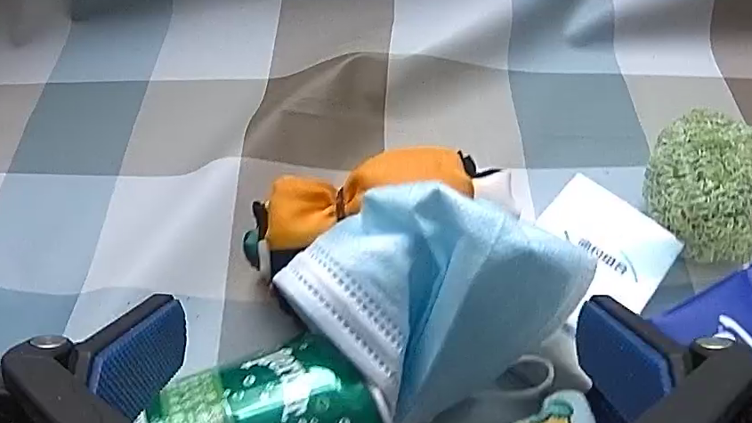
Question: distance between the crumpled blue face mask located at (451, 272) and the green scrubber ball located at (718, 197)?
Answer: It's about 0.117 metres.

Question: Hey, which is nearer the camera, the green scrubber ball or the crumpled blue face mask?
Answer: Should be the crumpled blue face mask.

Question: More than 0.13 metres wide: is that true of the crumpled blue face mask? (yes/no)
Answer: No.

